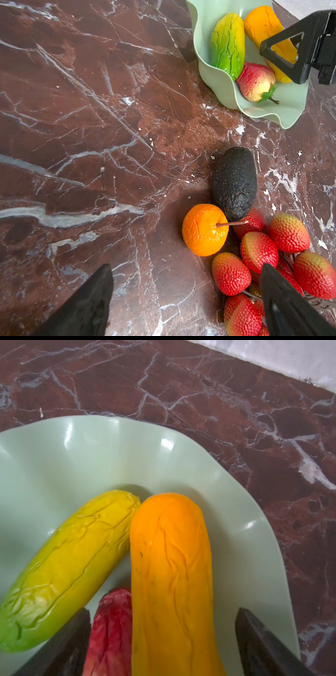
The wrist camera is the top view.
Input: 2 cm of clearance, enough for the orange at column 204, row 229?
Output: no
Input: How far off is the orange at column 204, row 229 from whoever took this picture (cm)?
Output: ~17.9 cm
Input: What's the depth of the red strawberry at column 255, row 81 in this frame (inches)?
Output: ~11.3 in
